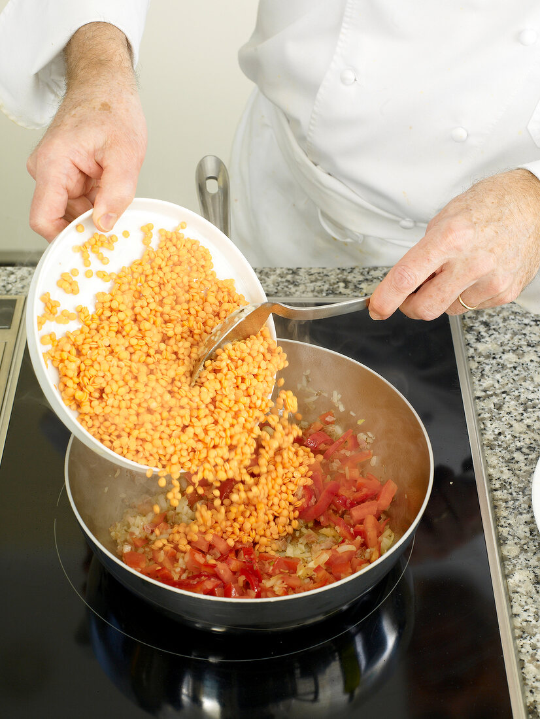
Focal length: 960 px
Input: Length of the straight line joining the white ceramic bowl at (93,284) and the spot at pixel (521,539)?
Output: 35.6 centimetres.
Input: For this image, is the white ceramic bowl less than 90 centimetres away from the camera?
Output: Yep.
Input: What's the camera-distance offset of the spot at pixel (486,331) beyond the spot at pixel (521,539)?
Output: 15.0 centimetres.
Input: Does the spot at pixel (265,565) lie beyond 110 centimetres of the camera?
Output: Nope.
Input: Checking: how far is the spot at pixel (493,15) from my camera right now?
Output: 73.5 centimetres.
